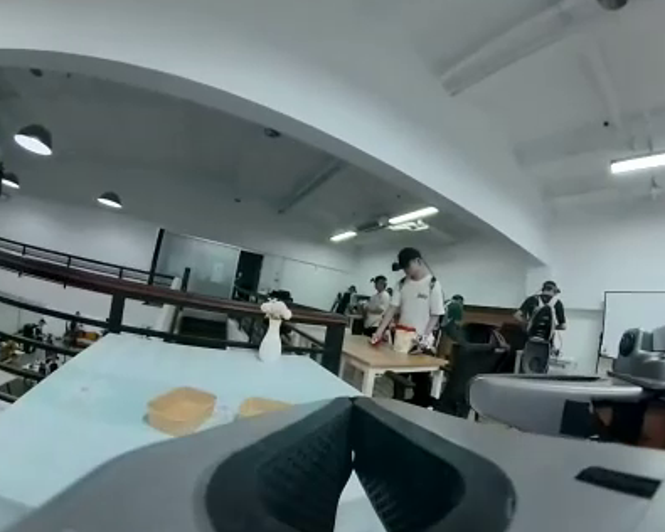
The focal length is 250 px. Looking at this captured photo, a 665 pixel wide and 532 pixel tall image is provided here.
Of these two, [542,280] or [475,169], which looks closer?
[475,169]

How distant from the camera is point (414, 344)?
1993 millimetres

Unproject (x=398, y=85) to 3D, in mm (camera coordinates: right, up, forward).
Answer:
(554, 1591, 1923)

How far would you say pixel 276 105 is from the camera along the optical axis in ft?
4.538

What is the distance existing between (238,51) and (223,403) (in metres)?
1.876

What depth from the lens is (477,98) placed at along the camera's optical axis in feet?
7.540

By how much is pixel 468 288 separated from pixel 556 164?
2.696 meters

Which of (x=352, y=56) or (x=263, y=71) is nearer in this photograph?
(x=263, y=71)

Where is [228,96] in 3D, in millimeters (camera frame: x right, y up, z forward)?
(-609, 979, 1275)

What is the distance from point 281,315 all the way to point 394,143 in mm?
1522

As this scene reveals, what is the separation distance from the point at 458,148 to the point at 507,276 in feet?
9.425

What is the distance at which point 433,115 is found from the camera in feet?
6.899

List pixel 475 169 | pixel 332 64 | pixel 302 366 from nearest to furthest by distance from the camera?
pixel 302 366
pixel 332 64
pixel 475 169

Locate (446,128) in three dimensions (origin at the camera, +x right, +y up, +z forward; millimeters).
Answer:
(1102, 1355, 2186)

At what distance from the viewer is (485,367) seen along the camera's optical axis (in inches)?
47.87

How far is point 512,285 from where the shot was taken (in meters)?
3.827

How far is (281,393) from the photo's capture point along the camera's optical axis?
2.583 ft

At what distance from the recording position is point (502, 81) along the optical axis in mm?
1995

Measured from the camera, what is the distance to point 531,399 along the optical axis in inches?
4.16

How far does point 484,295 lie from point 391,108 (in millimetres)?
3820

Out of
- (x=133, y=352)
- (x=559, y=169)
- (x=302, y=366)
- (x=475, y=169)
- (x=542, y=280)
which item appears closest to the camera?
(x=133, y=352)

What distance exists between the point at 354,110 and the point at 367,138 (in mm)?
238

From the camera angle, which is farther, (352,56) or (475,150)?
(475,150)
